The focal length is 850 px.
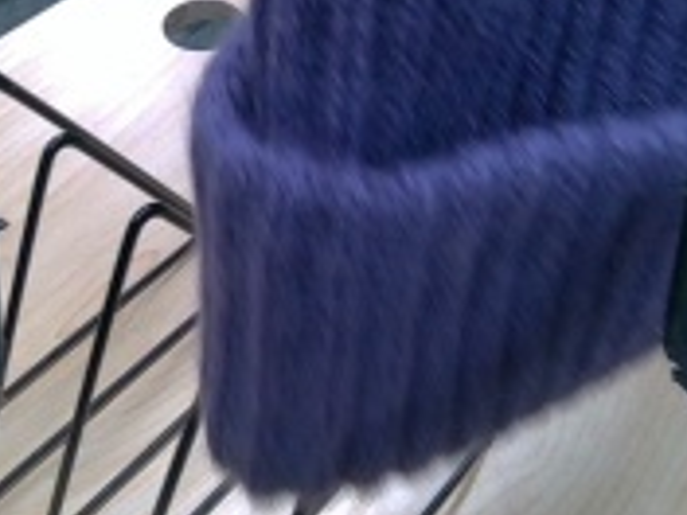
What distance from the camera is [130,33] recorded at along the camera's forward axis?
1.585ft

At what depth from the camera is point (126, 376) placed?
35.2 centimetres

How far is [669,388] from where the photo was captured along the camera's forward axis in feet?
1.21

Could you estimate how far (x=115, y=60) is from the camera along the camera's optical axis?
0.47 m

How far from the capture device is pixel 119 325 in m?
0.37

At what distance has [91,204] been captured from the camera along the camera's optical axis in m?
0.41

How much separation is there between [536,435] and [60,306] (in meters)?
0.21

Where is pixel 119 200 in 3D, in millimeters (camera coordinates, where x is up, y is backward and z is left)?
(28, -409, 111)

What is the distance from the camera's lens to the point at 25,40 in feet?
1.55

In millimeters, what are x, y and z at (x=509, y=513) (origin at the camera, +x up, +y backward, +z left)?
(-94, -335, -60)

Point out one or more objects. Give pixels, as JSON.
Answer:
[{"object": "folded cuff", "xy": [435, 294]}]

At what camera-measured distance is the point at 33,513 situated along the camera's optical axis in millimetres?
320
